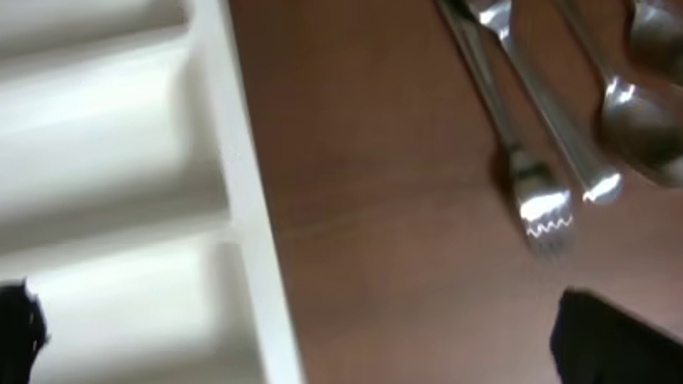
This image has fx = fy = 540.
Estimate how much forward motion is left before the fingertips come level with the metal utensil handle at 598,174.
I'd say 8.4in.
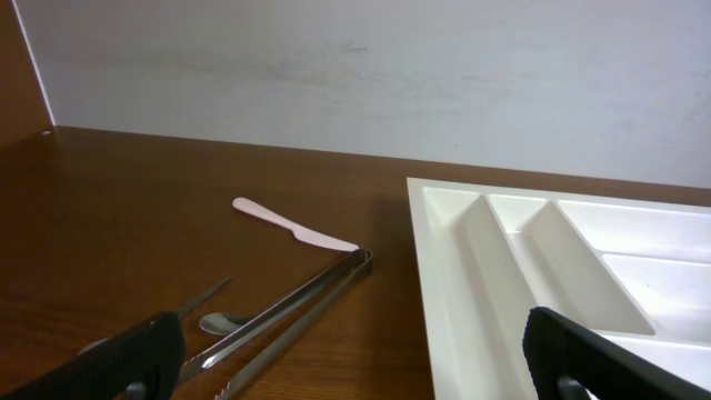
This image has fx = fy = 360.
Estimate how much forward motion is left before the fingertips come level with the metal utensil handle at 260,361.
I'd say 4.5in.
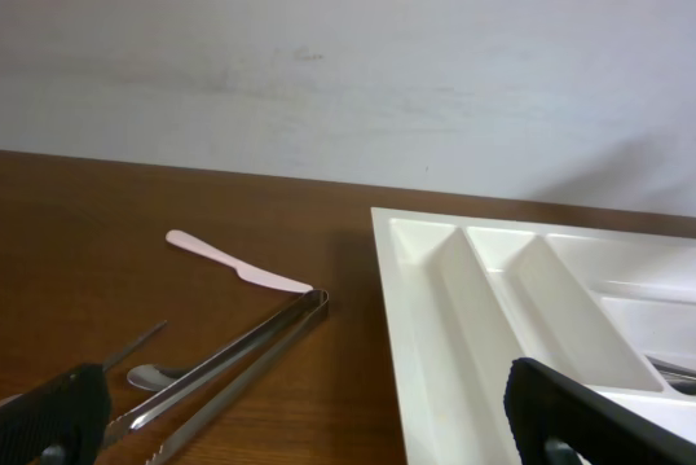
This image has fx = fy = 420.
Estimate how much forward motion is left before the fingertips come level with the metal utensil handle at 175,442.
I'd say 3.9in.
